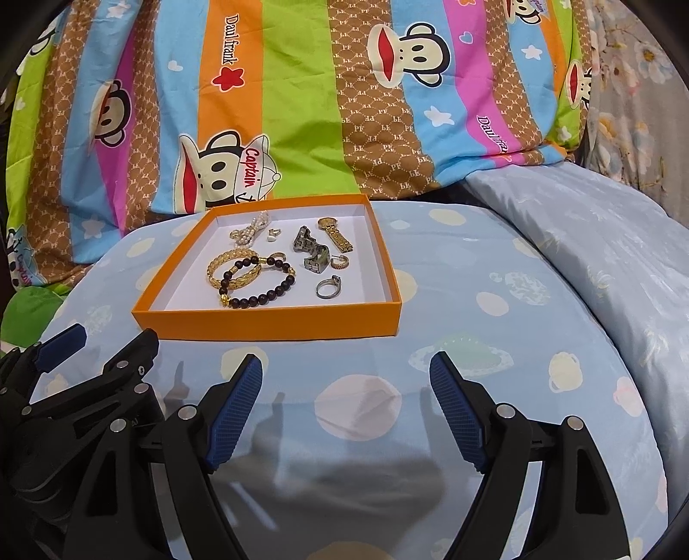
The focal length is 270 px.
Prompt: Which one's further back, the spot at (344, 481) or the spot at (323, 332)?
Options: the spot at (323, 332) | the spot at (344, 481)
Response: the spot at (323, 332)

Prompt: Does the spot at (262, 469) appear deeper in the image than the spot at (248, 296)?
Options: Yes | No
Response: No

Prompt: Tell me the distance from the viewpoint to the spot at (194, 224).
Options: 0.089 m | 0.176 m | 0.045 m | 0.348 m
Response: 0.348 m

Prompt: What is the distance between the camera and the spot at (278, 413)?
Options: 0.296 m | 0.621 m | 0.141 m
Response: 0.141 m

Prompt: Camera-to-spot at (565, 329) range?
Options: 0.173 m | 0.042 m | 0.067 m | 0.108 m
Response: 0.173 m

